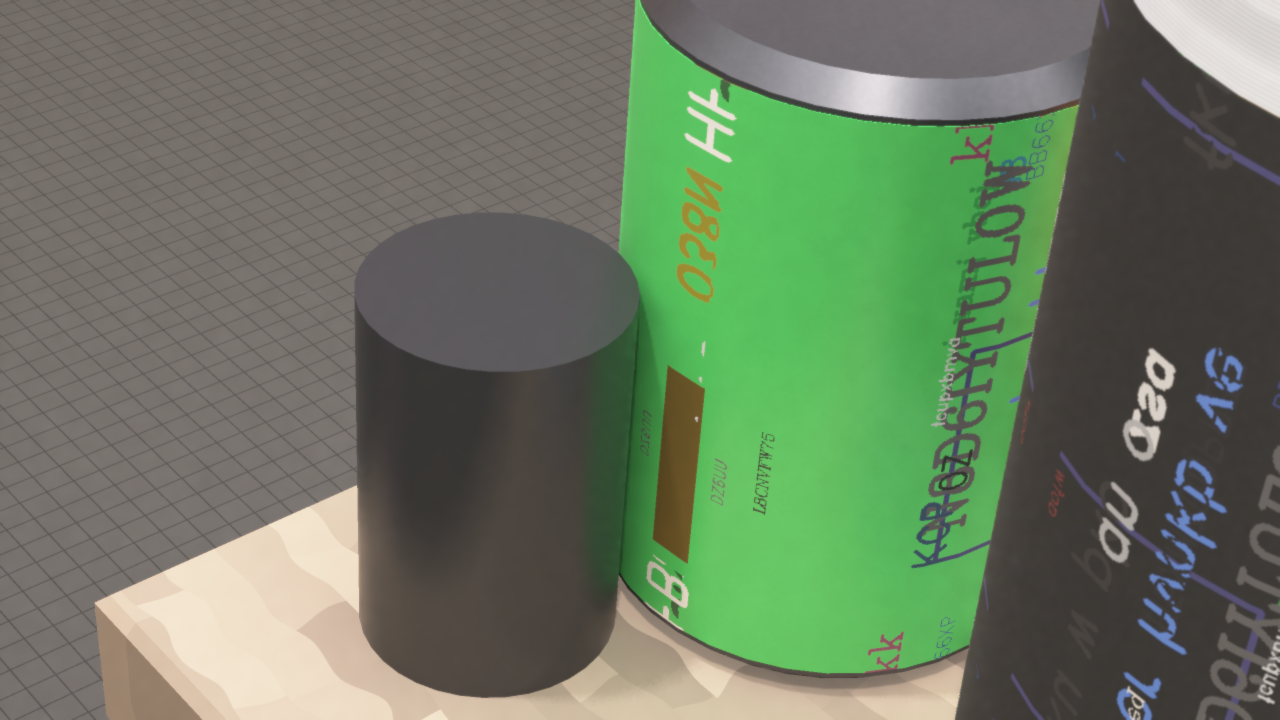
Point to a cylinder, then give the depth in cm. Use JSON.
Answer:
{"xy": [492, 449], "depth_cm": 32.1}

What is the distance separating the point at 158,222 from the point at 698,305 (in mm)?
1717

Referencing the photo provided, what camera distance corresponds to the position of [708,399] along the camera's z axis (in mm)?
331

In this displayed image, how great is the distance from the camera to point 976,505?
0.340 m

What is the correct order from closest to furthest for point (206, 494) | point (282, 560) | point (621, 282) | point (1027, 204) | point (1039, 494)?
point (1039, 494)
point (1027, 204)
point (621, 282)
point (282, 560)
point (206, 494)

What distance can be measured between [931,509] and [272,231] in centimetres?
169.1

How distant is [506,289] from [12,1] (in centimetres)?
210.7

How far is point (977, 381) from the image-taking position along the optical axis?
32.3 centimetres

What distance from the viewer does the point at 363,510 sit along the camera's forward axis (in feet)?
1.130

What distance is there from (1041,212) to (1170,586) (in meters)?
0.093

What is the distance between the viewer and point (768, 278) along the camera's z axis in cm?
31.3

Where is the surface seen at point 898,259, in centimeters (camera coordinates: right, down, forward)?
(3.6, -1.4, 30.7)

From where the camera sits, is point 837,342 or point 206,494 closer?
point 837,342

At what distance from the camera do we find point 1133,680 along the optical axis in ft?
0.778

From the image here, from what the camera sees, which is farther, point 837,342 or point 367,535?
point 367,535

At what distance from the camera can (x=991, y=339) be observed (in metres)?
0.319

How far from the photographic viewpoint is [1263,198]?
20.2 centimetres

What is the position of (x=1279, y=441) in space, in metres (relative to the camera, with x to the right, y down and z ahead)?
(0.061, 0.008, 0.211)
